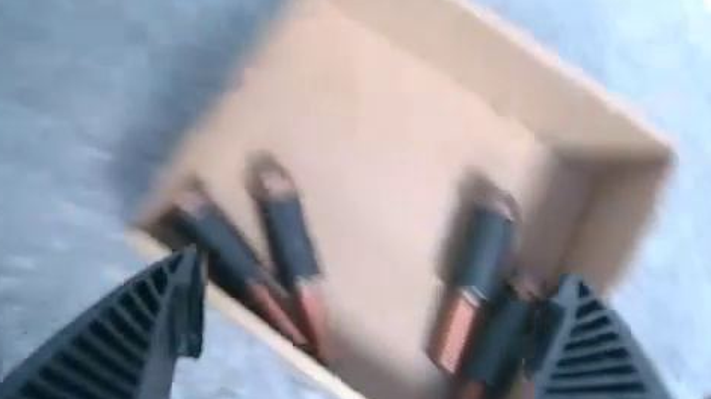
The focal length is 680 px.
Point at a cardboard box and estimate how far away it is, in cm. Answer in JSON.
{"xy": [390, 91], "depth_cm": 30.9}
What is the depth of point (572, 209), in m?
0.302
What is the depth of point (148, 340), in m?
0.100
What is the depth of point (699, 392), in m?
0.286
